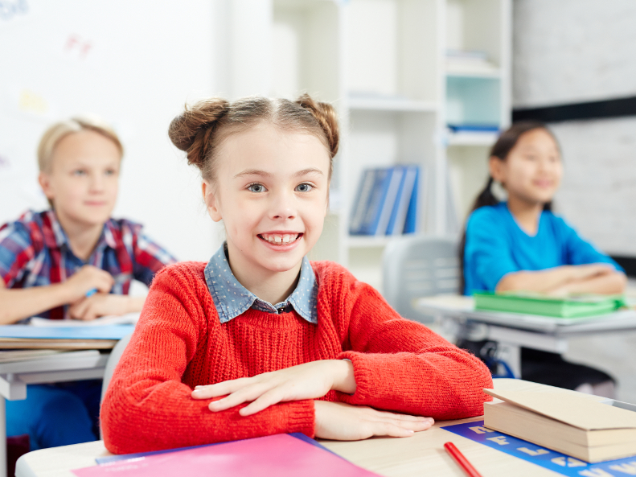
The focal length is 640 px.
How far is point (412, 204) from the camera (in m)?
3.10
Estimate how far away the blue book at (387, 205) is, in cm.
307.4
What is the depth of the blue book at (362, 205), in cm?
314.8
